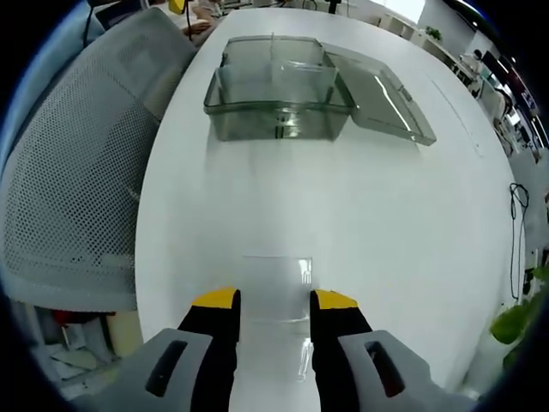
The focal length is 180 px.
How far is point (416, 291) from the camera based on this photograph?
11.8 centimetres

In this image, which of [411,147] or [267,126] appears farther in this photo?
[411,147]

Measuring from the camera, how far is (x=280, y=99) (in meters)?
0.172

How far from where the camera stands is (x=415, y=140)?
5.22 inches

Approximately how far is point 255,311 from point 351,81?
0.238m

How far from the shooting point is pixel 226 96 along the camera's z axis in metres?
0.154

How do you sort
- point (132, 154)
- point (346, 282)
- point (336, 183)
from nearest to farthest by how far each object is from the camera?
point (346, 282) < point (336, 183) < point (132, 154)

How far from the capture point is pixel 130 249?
0.436 ft

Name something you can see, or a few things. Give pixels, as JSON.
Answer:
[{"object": "short clear divider", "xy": [276, 278]}, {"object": "mesh chair", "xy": [78, 172]}]

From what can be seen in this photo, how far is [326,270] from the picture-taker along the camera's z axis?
0.412ft

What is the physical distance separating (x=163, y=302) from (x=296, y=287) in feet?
0.358

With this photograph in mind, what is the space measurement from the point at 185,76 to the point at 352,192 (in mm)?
278

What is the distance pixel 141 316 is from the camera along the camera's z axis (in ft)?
0.357

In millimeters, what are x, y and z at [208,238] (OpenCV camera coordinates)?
(-50, 21, 131)

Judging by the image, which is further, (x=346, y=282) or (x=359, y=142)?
(x=359, y=142)

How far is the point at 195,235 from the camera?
0.131 metres

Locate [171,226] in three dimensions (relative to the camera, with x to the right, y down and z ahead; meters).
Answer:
(-0.086, 0.013, 0.133)

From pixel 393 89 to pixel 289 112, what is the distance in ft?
0.570
